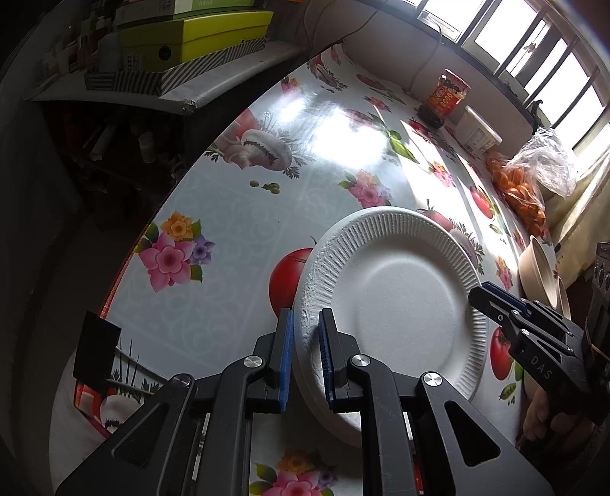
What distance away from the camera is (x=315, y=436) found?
116mm

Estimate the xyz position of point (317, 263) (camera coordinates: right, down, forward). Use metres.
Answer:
(0.009, 0.005, 0.141)

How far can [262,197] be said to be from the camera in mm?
180

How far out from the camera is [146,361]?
10.8 cm

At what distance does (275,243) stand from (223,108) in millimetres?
295

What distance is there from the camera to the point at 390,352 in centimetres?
14.1

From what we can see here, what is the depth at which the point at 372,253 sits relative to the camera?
0.165m

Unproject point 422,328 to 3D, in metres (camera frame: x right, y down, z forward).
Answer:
(0.090, 0.054, 0.154)

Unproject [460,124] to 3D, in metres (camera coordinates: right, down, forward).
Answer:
(0.370, -0.310, 0.395)

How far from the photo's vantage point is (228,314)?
137mm

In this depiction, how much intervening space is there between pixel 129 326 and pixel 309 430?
13.0 centimetres

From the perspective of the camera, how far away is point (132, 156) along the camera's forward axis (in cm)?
46.0

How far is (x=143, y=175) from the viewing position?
0.454 meters

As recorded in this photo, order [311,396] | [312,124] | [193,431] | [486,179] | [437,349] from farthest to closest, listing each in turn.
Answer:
[486,179], [312,124], [437,349], [311,396], [193,431]

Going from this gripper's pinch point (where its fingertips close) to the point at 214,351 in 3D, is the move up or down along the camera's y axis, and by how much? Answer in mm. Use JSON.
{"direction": "down", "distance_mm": 22}

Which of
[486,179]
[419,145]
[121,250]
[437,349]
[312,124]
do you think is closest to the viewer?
[437,349]

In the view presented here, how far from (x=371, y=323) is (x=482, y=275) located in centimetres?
19.3

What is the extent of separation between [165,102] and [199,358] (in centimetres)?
30.0

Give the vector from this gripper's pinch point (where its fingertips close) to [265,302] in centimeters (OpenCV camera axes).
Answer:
(-2.4, -0.5, 1.6)

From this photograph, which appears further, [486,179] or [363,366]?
[486,179]

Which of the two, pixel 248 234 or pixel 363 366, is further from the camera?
pixel 248 234

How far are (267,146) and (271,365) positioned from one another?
196mm

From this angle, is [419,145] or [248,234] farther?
[419,145]

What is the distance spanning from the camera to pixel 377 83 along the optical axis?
0.423m

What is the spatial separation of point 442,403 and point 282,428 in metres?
0.101

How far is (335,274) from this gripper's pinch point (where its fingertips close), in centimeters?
3.5

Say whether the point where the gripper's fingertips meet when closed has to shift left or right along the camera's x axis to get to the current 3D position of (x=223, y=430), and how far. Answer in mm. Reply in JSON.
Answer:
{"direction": "left", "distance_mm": 21}
